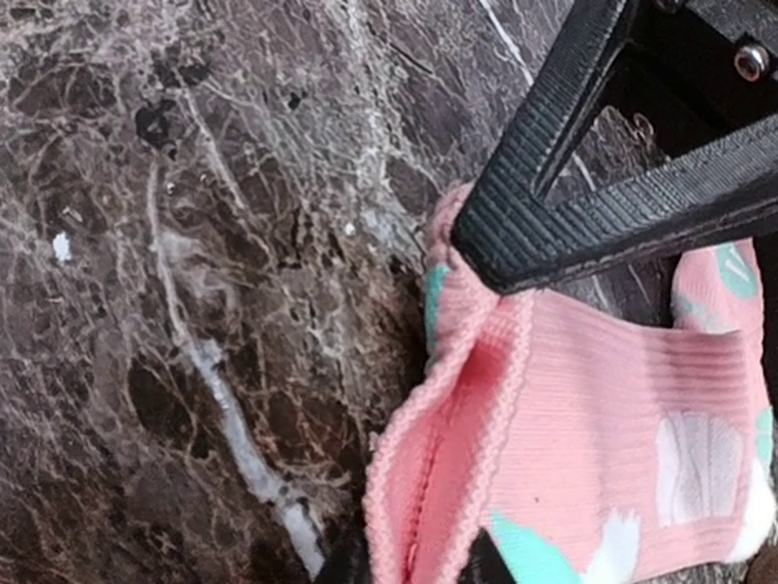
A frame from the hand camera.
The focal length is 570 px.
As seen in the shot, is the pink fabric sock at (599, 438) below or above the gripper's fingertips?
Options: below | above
above
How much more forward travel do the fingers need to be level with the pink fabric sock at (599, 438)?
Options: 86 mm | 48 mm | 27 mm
48 mm
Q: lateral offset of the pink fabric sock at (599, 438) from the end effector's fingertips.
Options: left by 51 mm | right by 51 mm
right by 51 mm
